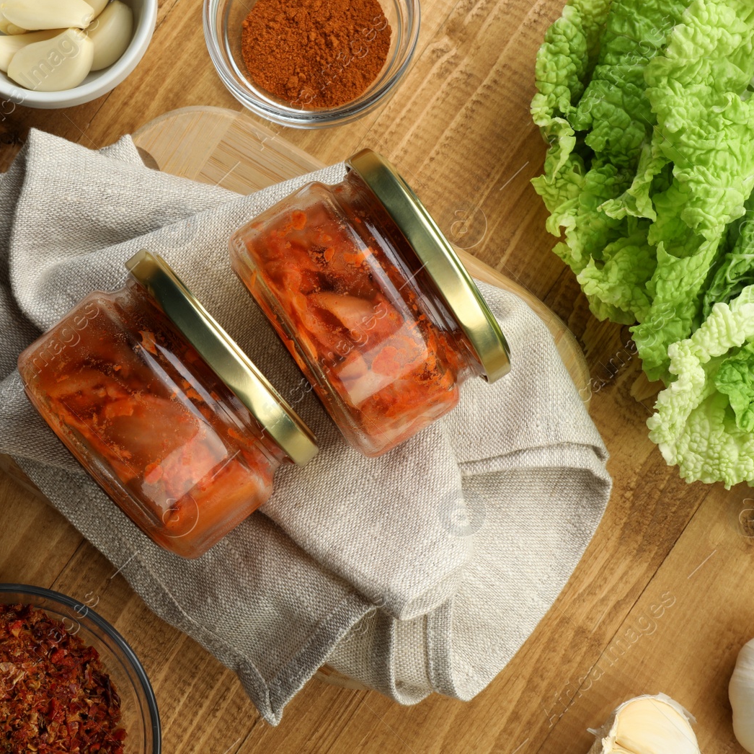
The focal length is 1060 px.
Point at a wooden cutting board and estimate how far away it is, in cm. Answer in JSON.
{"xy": [268, 166], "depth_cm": 34.3}
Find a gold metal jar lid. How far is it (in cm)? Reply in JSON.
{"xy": [437, 261], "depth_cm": 26.3}
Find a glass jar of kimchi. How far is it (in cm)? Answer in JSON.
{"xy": [164, 408], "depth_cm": 26.3}
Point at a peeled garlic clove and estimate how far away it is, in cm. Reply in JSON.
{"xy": [53, 62], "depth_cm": 32.4}
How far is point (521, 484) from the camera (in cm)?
33.3
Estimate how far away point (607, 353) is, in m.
0.351
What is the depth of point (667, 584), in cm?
35.4
